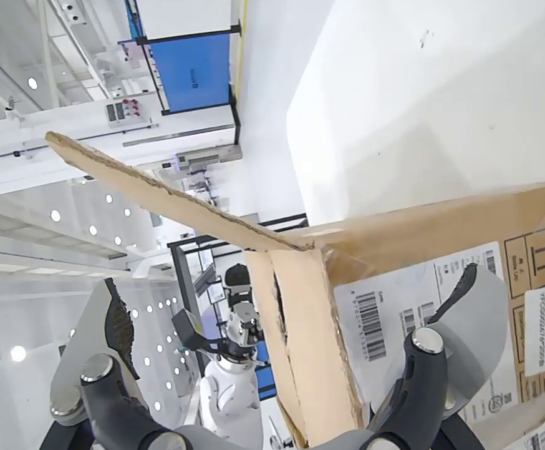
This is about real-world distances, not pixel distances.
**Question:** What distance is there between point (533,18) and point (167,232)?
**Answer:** Around 6.551 m

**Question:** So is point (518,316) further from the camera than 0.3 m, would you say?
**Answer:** No

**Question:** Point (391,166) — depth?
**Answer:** Around 0.319 m

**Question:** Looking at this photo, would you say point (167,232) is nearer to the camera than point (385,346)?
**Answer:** No

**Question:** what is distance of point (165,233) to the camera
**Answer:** Around 6.243 m

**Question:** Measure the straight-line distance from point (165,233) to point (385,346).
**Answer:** Around 6.537 m

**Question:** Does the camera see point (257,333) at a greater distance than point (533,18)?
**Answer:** Yes

